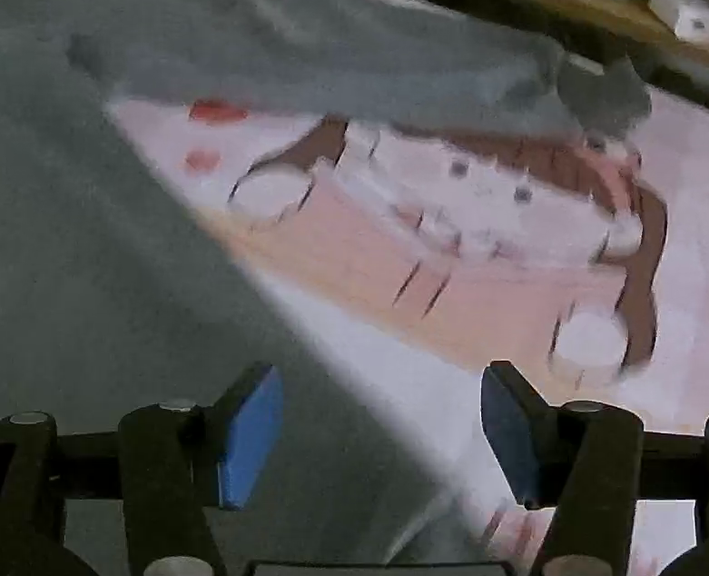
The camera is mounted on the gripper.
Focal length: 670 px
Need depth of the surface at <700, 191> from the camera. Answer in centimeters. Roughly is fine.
37 cm
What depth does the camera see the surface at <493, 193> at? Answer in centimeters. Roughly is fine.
34 cm
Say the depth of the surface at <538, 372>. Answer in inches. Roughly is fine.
10 in
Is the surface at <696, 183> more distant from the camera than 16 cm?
yes
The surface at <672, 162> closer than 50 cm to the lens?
yes
